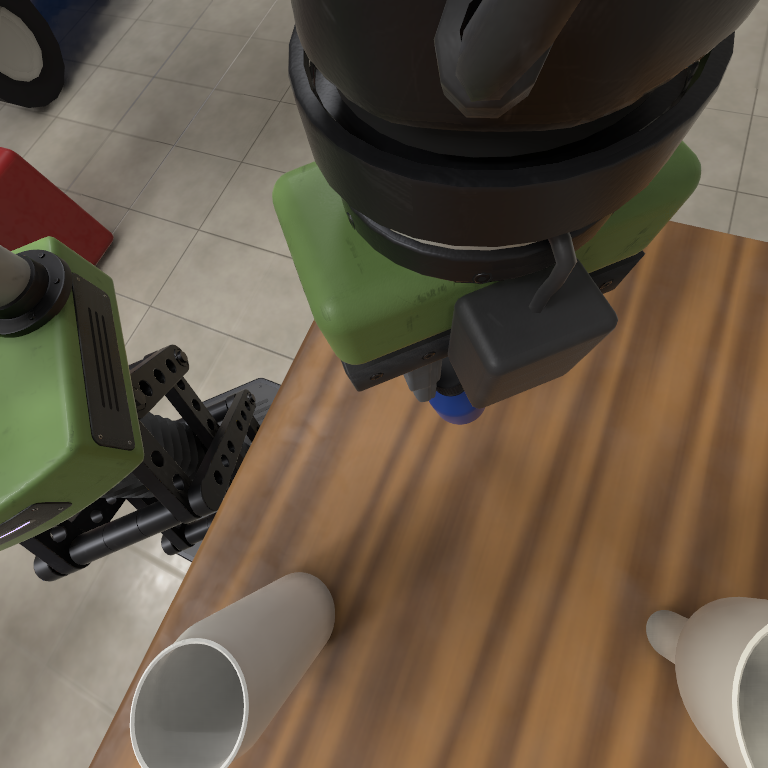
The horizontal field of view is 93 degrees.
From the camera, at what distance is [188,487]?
1.777 feet

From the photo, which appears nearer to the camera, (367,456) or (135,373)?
(367,456)

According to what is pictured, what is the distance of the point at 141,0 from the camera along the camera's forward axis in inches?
87.05

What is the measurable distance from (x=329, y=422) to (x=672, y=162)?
0.35 m

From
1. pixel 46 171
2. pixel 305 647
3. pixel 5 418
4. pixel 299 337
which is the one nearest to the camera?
pixel 305 647

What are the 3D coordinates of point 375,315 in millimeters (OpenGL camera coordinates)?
(-2, 15, -81)

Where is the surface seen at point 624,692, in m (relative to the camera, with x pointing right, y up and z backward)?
(0.197, -0.252, -0.299)

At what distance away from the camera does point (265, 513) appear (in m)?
0.38

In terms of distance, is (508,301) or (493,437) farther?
(493,437)

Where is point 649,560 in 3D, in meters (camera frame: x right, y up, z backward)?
(0.236, -0.157, -0.324)

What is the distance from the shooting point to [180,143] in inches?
70.61

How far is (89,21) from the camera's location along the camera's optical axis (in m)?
2.21

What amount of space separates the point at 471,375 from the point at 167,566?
1.45 metres

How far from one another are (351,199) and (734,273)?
0.52m

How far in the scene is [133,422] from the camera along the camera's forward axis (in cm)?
36.4

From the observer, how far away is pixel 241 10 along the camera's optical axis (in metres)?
2.07

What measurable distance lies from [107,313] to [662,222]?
47.7cm

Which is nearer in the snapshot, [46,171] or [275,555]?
[275,555]

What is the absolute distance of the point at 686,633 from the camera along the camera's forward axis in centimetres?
22.9

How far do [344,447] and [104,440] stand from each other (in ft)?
0.70

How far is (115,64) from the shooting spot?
2047 millimetres

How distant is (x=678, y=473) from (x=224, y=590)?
44.8cm

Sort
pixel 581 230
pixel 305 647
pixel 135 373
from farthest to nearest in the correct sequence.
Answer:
pixel 135 373
pixel 305 647
pixel 581 230
